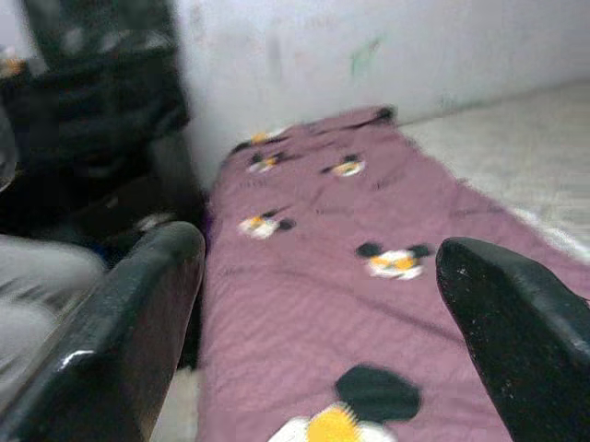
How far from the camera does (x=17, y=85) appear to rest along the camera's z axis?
2.837ft

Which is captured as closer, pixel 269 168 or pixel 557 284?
pixel 557 284

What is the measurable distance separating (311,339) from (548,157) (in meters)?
0.786

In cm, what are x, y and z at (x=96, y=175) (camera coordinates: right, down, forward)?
(-51.9, -11.7, 97.0)

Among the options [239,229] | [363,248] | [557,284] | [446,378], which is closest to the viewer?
[557,284]

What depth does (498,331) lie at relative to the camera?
75 mm

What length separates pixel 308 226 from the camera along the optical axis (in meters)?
0.846

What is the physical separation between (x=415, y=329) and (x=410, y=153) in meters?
0.633

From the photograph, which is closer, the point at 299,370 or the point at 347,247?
the point at 299,370

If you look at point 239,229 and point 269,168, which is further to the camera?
point 269,168

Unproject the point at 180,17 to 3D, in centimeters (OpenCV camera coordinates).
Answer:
(-36.5, -63.4, 116.9)

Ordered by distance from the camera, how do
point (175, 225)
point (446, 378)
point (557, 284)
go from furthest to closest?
point (446, 378)
point (175, 225)
point (557, 284)

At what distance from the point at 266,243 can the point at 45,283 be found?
0.433 m

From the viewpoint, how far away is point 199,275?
0.101 meters

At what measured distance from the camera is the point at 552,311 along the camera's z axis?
61mm

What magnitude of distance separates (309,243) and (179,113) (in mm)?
513

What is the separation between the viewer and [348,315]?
585mm

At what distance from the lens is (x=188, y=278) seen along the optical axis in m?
0.090

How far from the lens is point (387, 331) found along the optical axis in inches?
21.21

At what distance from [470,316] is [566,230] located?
2.443ft

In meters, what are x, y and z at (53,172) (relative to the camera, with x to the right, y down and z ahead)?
(-0.620, -0.122, 0.958)

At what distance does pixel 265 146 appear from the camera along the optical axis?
1262 mm

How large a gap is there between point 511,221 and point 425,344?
354 mm
